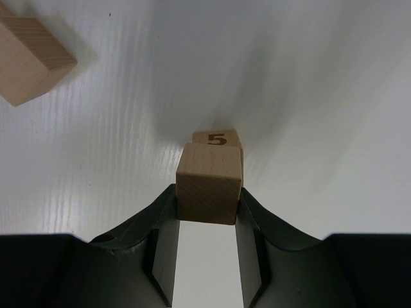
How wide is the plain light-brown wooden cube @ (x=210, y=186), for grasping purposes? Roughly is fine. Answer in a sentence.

To grasp the plain light-brown wooden cube @ (x=210, y=186), the gripper must open about 3 centimeters.

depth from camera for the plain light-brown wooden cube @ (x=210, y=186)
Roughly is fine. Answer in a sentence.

Relative to the camera, the plain light-brown wooden cube @ (x=210, y=186) sits at a depth of 12 centimeters.

